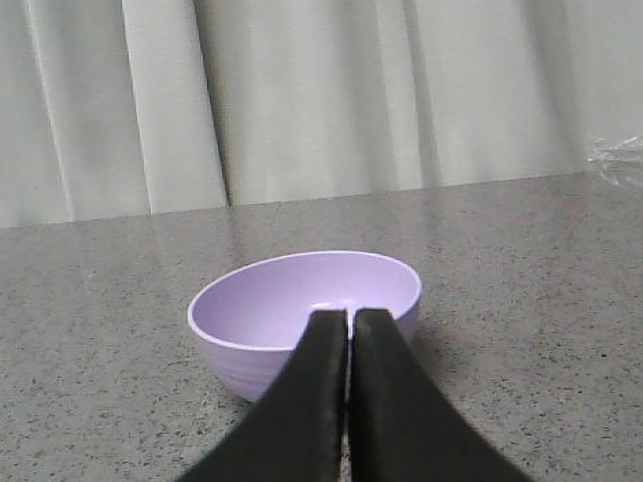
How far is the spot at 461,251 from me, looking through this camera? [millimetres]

Roughly 597 millimetres.

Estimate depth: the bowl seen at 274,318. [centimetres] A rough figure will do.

Maybe 44 centimetres.

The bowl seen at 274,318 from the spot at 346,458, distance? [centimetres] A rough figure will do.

Somewhere around 18 centimetres.

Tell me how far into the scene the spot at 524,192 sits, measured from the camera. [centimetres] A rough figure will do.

The camera is 74 centimetres from the spot at 524,192.

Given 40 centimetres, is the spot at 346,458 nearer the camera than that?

Yes

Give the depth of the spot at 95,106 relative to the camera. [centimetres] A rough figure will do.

Its depth is about 80 centimetres.

